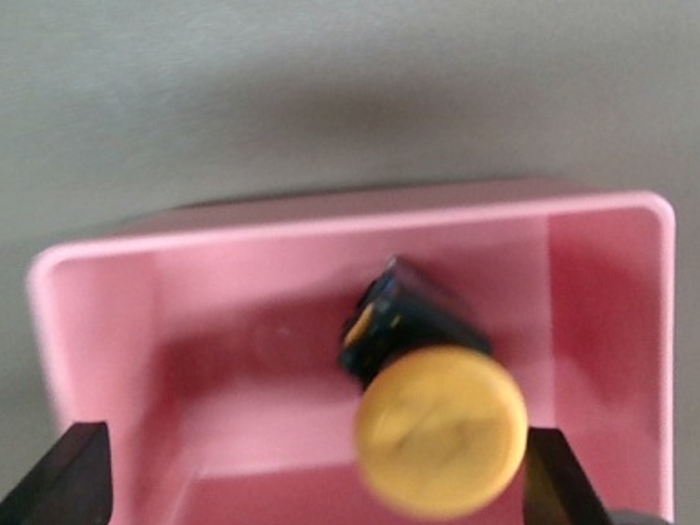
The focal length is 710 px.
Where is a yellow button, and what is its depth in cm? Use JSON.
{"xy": [442, 427], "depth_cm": 15.7}
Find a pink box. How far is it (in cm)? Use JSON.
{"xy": [190, 327], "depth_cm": 23.2}
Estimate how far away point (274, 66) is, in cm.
22.1
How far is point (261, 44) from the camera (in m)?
0.22
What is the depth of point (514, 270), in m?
0.24
